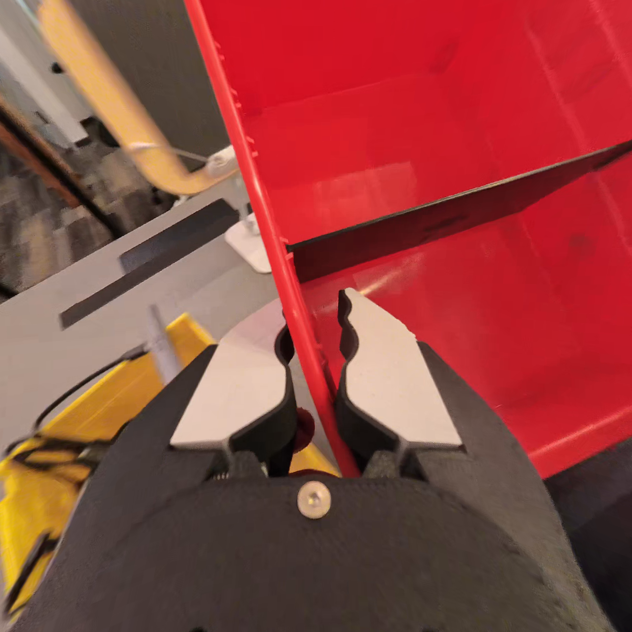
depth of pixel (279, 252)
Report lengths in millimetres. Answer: About 91 millimetres.
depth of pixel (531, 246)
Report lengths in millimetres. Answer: About 200 millimetres.
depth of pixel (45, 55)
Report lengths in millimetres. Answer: About 2671 millimetres.
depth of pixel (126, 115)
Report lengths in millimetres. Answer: About 302 millimetres.
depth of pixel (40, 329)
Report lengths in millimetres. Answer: About 478 millimetres.
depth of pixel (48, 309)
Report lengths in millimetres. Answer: About 504 millimetres.
